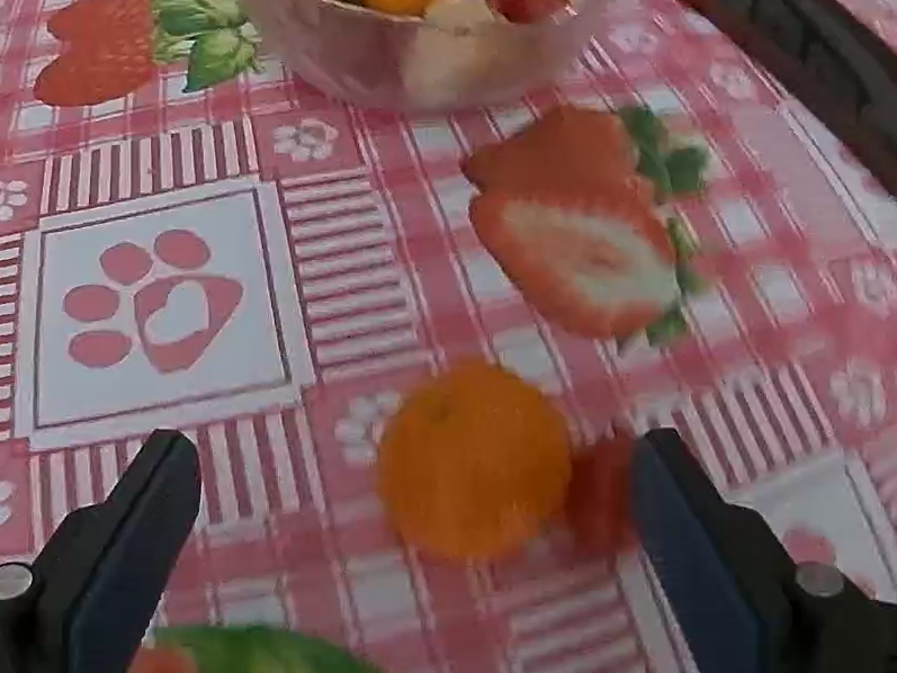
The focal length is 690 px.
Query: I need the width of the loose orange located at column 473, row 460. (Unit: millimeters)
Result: roughly 38 mm
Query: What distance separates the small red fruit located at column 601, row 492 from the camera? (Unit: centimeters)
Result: Somewhere near 12.4 cm.
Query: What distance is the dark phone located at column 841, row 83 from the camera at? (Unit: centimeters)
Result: It's roughly 22.2 cm from the lens.
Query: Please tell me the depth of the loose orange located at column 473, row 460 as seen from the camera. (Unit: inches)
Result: Estimated at 4.6 in.
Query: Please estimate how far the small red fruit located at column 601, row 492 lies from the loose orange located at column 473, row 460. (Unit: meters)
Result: Looks like 0.029 m.
